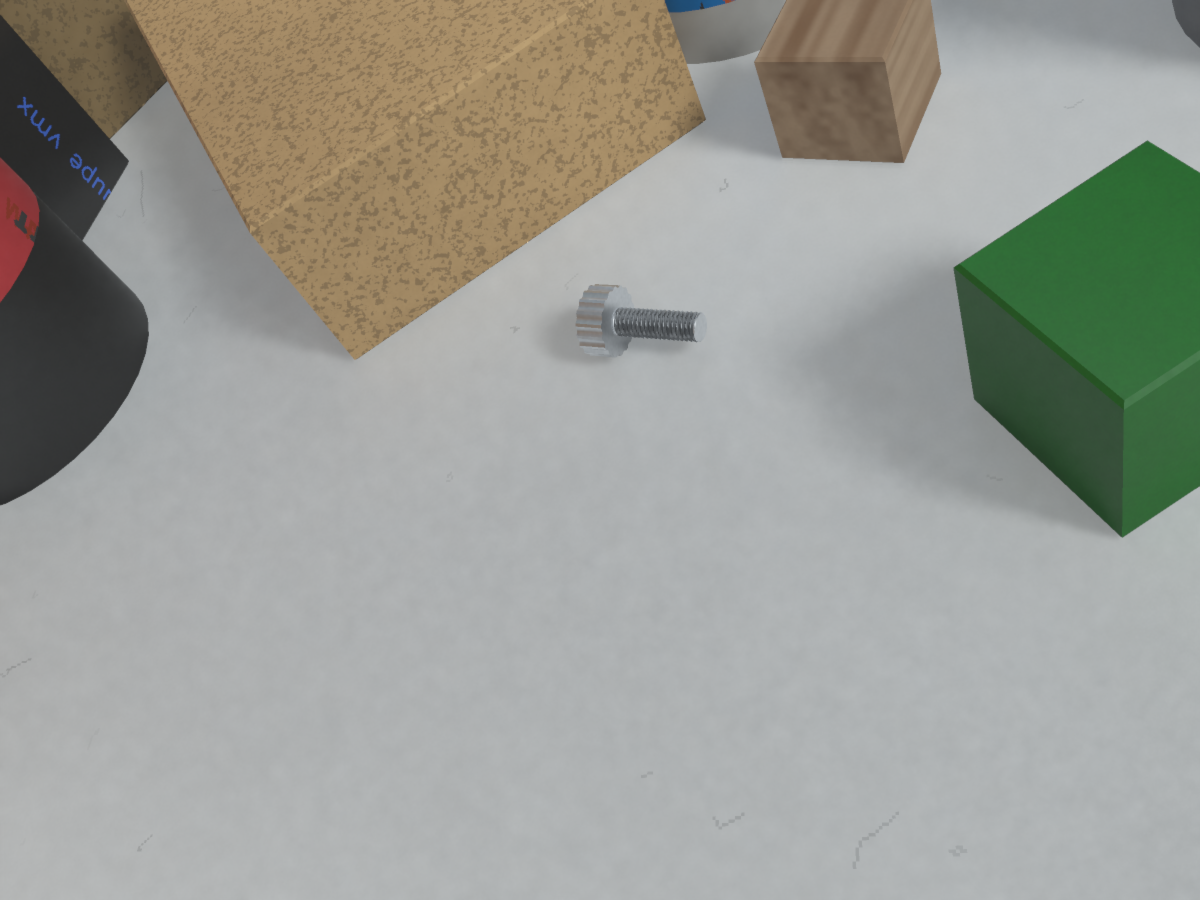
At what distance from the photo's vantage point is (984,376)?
187 mm

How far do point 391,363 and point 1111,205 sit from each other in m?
0.15

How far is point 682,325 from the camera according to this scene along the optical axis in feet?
0.72

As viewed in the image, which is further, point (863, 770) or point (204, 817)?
point (204, 817)

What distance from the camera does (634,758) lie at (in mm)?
183

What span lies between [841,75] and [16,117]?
0.23 metres

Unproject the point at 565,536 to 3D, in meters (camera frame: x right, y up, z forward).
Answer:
(-0.006, -0.016, 0.213)

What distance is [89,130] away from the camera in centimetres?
33.5

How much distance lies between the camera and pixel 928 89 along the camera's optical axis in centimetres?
24.1

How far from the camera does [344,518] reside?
0.771 feet

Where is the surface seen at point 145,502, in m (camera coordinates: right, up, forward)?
(-0.103, -0.012, 0.259)

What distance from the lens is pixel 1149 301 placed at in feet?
0.51

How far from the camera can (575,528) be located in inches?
8.39

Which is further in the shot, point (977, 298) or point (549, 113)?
point (549, 113)

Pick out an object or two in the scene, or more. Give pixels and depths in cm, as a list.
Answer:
- bolt (622, 322): 22.6 cm

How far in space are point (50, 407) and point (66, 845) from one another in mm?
104

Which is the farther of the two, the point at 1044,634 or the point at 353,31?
the point at 353,31

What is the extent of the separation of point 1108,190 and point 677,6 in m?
0.13
